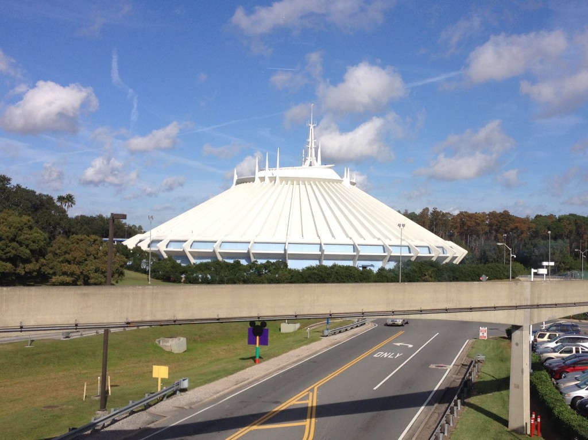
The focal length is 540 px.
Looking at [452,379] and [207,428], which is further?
[452,379]

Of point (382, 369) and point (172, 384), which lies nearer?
point (172, 384)

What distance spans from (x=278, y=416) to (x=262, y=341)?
11.5m

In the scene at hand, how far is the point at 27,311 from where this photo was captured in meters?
14.6

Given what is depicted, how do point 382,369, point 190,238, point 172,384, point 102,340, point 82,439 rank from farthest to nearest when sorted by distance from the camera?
point 190,238 > point 102,340 > point 382,369 > point 172,384 > point 82,439

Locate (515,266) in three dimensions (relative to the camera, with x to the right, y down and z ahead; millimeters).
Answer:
(32185, 6787, 78188)

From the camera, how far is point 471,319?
2039cm

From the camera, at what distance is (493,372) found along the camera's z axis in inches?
1049

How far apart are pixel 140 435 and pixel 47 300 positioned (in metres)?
5.30

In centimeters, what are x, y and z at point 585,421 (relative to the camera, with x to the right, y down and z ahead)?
(915, 631, 1689)

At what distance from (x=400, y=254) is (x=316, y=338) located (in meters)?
32.6

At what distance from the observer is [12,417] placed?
19797 mm

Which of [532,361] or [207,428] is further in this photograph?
[532,361]

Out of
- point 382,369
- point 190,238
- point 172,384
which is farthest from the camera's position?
point 190,238

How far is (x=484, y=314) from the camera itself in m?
20.4

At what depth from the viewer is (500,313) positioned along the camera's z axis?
2036cm

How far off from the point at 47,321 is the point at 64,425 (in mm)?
5779

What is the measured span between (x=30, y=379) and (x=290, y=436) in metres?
16.4

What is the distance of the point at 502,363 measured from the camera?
29.0 meters

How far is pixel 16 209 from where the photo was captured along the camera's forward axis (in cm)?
6694

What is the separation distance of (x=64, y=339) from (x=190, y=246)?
42844 millimetres

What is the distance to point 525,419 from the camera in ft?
60.9

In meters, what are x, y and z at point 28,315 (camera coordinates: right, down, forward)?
(-7.19, 2.59, 14.63)
